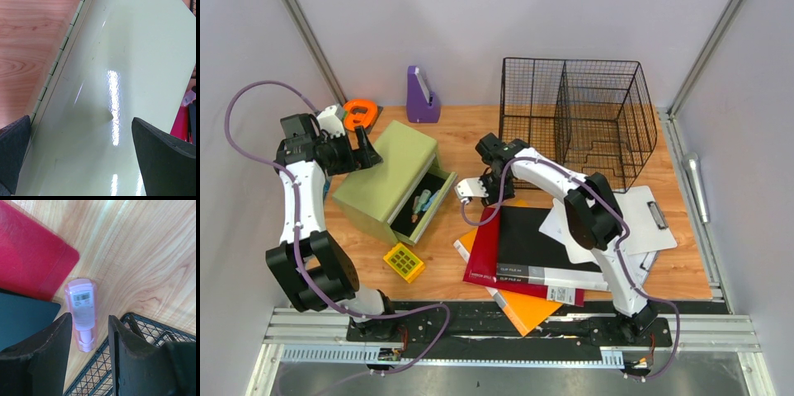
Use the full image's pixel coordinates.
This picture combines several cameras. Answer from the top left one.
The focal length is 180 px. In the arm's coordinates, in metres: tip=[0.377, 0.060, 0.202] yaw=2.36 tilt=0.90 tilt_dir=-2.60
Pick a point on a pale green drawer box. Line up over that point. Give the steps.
Pale green drawer box: at (119, 81)
Where the gripper would land: (81, 120)
Gap right in the image ≈ 0.035 m
Gap up in the image ≈ 0.035 m
Image right, in the arm's axes = (cos(yaw), sin(yaw)) = (cos(2.36), sin(2.36)) = (-0.710, 0.704)
Image up, in the arm's axes = (-sin(yaw), cos(yaw)) = (-0.704, -0.710)
Move = gap right × image right + gap up × image up = 0.035 × (-0.710, 0.704) + 0.035 × (-0.704, -0.710) = (-0.049, 0.000) m
Target = tip + move = (0.377, 0.060) + (-0.049, 0.000) = (0.328, 0.060) m
Length of the move = √((-0.049)² + 0.000²) = 0.049 m
Already lined up (within 0.02 m)? 0.049 ≥ 0.02, so no
